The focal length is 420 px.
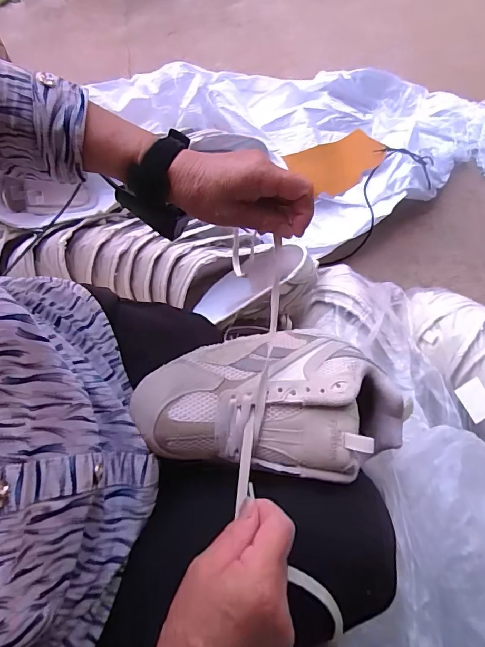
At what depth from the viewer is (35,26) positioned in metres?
1.020

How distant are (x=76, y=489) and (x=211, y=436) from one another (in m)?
0.111

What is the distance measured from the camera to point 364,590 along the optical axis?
0.372m

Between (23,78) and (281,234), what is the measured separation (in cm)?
23.7

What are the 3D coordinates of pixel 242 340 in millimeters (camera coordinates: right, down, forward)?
(0, 11, 411)

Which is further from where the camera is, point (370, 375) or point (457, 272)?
point (457, 272)

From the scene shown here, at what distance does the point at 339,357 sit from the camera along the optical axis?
0.388 metres

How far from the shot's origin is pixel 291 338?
1.344 ft

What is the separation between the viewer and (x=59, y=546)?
298 millimetres

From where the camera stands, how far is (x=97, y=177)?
705 mm

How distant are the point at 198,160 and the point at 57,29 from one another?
1085 millimetres

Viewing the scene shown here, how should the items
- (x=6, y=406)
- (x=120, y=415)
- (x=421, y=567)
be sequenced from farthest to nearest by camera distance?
(x=421, y=567) > (x=120, y=415) > (x=6, y=406)

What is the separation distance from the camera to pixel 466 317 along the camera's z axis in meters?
0.665

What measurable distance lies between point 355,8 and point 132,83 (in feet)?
2.165

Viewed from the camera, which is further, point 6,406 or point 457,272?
point 457,272

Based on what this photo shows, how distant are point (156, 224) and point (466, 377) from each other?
20.28 inches

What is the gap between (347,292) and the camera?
70.9 centimetres

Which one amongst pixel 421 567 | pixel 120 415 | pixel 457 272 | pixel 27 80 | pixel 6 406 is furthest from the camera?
pixel 457 272

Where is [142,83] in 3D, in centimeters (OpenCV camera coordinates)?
(-22.4, -54.0, 84.7)

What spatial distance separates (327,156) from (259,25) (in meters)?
0.480

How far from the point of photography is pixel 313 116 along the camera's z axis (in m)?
0.846

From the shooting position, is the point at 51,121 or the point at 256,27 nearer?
the point at 51,121

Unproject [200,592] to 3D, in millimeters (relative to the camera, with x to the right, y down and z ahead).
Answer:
(-26, 162, 298)
